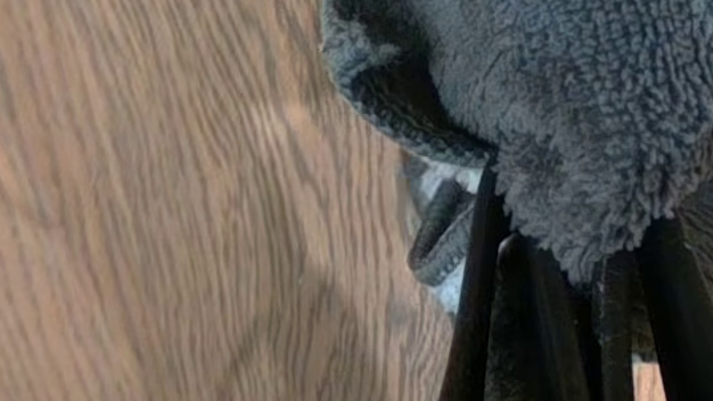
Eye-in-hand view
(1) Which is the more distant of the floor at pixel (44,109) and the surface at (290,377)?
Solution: The surface at (290,377)
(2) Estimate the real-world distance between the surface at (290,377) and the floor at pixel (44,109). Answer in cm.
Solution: 14.7 cm
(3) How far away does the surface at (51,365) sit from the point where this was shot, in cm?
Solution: 39.1 cm
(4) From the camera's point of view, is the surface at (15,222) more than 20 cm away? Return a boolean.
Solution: True
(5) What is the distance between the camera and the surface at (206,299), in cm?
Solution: 36.4 cm
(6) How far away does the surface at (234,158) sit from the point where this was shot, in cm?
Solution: 32.8 cm
